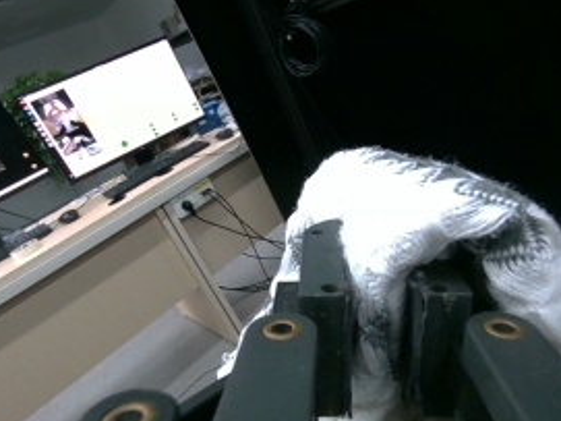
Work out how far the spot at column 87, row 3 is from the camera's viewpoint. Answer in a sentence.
Along the camera's viewing axis, the spot at column 87, row 3 is 516.8 centimeters out.

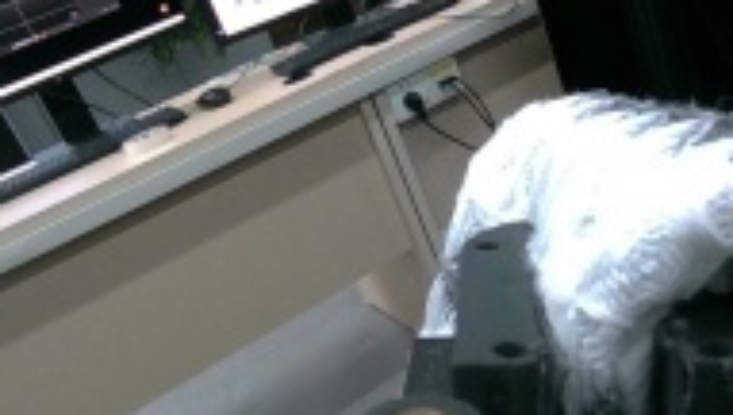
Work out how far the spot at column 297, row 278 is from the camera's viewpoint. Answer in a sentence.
Along the camera's viewing axis, the spot at column 297, row 278 is 175.7 centimeters out.

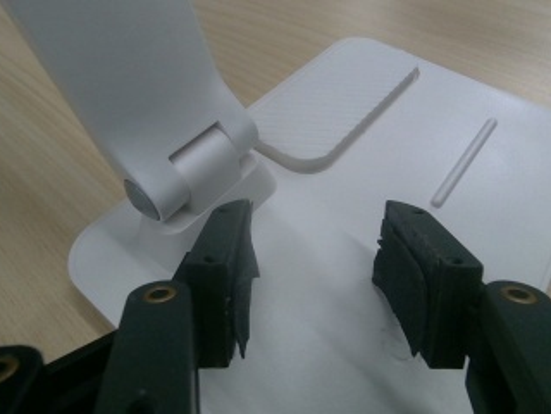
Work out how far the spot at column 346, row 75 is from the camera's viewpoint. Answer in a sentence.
Along the camera's viewing axis, the spot at column 346, row 75 is 16.3 centimeters out.

